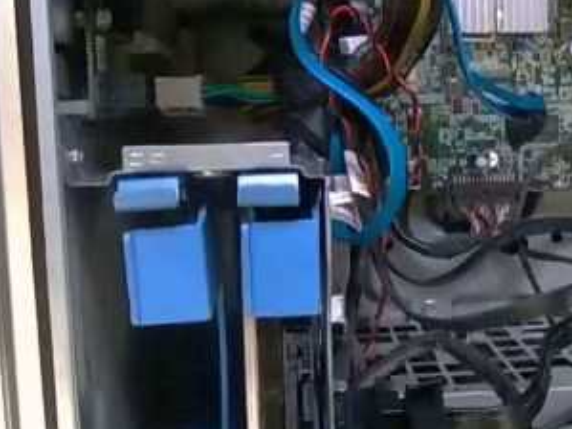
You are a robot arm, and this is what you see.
camera-to-point at x=509, y=45 minus camera-to-point at x=333, y=79? I need it in centimeters.
Answer: Roughly 9.6 cm.
Is the point at x=398, y=311 in excess of 61 cm from the lens? Answer yes or no.
Answer: No.
How far is the point at x=509, y=238 from me, looking through this camera? I need it in centimeters.
Answer: 33.3 cm or so.
The point at x=194, y=280 and the point at x=456, y=106: which of them is farther from the lens?
Answer: Farther: the point at x=456, y=106
